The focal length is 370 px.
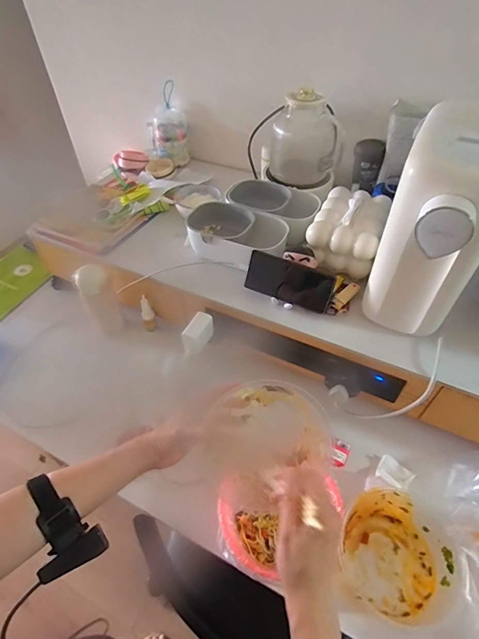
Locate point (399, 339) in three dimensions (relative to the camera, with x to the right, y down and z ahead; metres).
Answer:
(0.286, 0.036, 0.653)

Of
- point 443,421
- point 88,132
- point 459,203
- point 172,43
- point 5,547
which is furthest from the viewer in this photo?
point 88,132

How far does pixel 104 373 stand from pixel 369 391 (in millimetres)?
618

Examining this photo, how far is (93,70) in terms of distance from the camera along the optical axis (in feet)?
3.92

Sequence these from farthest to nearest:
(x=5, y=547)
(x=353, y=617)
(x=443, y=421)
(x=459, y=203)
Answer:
(x=443, y=421)
(x=353, y=617)
(x=459, y=203)
(x=5, y=547)

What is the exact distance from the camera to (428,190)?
47.5cm

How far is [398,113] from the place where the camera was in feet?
2.52

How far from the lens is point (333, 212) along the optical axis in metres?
0.74

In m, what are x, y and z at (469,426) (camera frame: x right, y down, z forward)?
(0.401, 0.186, 0.637)

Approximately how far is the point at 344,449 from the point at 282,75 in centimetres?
91.3

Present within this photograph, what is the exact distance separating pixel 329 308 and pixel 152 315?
40.5cm

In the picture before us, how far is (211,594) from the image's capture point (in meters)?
1.02

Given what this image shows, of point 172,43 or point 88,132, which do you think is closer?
point 172,43

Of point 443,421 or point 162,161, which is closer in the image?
point 443,421

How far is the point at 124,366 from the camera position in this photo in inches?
35.45

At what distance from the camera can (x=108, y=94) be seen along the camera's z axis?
127.9 centimetres

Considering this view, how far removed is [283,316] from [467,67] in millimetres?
861

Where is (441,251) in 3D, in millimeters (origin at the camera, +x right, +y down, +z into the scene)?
(263, -89, 477)

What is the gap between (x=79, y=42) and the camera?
1.10m

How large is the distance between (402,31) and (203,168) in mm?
602

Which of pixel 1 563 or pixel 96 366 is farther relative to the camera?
pixel 96 366

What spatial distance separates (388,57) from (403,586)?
1.11 metres

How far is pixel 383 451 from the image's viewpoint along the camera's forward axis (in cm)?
67.1
